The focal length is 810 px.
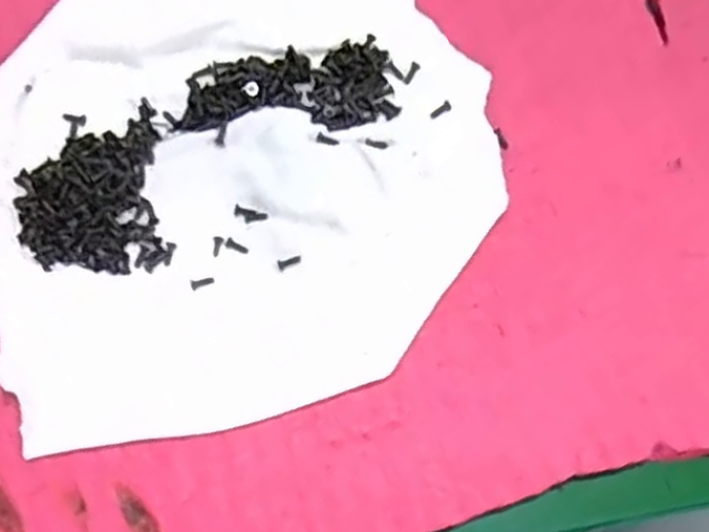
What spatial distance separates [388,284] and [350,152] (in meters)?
0.05

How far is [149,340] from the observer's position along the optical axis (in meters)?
0.27

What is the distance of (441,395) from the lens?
27.0cm

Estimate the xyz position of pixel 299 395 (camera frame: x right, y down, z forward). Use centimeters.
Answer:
(-1.8, 4.4, 26.7)

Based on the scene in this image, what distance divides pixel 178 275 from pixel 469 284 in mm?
101

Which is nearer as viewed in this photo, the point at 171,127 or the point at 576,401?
the point at 576,401

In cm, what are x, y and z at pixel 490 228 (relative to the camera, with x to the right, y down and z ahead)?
(4.8, -1.2, 29.0)

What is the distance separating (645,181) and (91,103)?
0.20 meters

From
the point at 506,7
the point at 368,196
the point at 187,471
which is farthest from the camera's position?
the point at 506,7

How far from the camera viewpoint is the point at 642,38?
327mm

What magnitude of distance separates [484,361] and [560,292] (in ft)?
0.12

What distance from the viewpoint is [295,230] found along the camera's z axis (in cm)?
28.6

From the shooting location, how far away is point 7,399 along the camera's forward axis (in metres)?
0.26

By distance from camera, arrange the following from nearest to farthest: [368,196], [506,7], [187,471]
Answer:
[187,471]
[368,196]
[506,7]

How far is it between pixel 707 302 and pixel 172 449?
0.625 feet

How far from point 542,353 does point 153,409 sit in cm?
13.2

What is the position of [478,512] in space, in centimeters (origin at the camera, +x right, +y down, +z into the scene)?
(4.0, 8.0, 25.5)

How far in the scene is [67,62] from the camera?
308 mm

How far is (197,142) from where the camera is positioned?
298mm

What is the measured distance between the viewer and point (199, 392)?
0.27m

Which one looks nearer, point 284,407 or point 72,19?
point 284,407

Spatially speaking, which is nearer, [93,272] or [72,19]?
[93,272]

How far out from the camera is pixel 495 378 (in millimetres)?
272
